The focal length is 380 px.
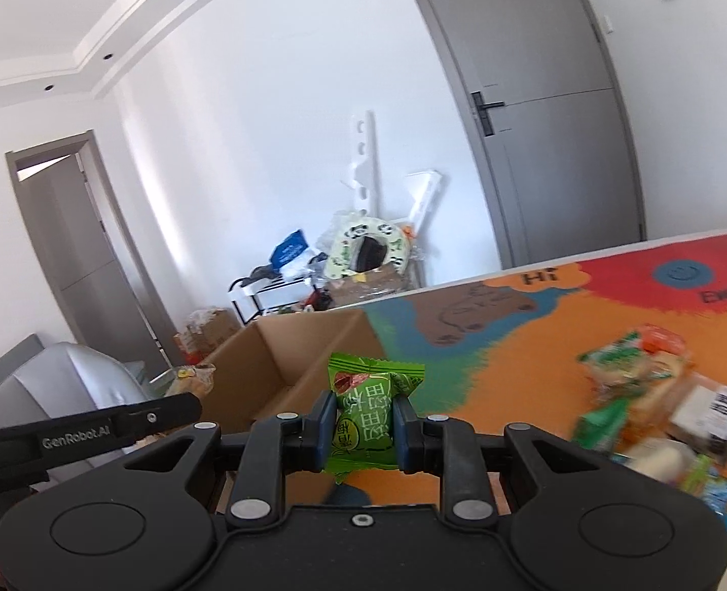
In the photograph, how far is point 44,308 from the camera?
171.0 cm

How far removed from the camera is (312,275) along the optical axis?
1904 mm

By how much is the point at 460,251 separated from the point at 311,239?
2.781ft

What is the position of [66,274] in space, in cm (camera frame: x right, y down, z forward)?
(-205.2, -16.5, 203.8)

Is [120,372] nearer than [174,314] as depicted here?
Yes

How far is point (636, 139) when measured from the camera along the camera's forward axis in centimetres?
137.4

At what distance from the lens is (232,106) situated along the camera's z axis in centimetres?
196.3

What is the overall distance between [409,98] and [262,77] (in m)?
0.84

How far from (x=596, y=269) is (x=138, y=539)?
56.2cm

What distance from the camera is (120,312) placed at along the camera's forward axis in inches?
95.28

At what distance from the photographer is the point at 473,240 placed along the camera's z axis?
1.92 meters

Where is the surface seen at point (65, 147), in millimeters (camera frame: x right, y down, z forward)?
(-2141, -1097, 1949)

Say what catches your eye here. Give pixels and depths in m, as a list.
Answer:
- green snack packet (370, 412): 0.125 m

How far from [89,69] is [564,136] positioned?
3.07 metres

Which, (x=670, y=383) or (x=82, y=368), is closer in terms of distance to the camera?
(x=670, y=383)

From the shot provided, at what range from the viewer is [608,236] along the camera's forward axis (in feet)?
5.52

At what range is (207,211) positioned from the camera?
2.33 m

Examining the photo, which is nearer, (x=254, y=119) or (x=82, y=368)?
(x=82, y=368)
